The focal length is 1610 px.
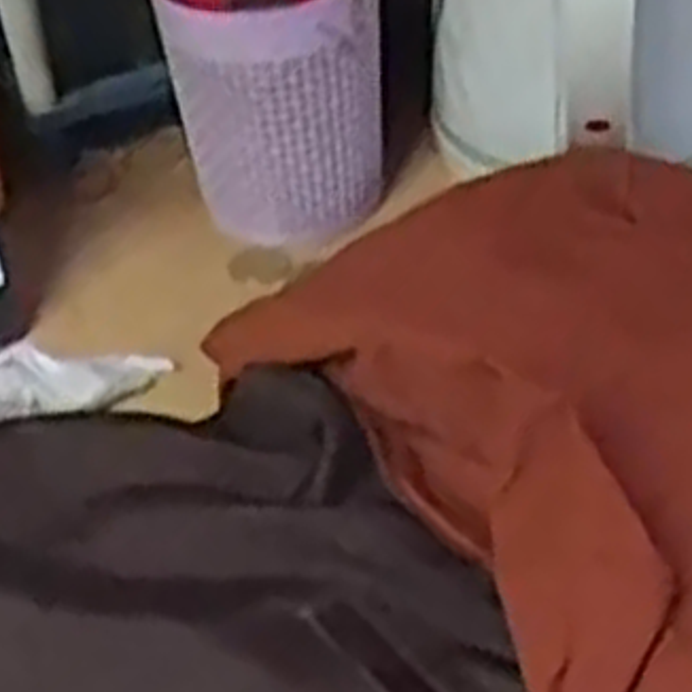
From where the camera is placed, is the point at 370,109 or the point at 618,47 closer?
the point at 618,47

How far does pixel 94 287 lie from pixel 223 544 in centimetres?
19.6

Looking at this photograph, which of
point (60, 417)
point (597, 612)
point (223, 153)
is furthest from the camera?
point (223, 153)

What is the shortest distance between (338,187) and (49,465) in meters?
0.200

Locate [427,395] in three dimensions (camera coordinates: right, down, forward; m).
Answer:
(0.029, 0.018, 0.571)

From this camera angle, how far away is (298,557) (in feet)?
1.831

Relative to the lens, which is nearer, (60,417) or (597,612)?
(597,612)

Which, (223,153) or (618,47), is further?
(223,153)

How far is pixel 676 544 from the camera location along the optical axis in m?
0.545

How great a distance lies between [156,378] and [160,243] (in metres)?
0.093

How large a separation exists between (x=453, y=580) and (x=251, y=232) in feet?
0.768

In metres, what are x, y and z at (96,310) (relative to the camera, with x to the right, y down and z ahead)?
(-0.110, -0.015, 0.718)

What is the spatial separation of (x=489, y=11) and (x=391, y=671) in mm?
302

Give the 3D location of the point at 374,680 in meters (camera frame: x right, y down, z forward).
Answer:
(0.009, 0.108, 0.519)

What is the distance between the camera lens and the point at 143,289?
0.719 m

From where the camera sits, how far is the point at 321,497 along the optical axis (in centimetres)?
56.8

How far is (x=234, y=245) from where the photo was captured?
72.8cm

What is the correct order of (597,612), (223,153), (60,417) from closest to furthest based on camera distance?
(597,612) → (60,417) → (223,153)

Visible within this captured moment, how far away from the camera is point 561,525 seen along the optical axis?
529 millimetres

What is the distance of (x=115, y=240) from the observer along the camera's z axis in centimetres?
74.8

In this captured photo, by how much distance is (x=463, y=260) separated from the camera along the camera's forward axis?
2.120ft

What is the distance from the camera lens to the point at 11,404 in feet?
2.064
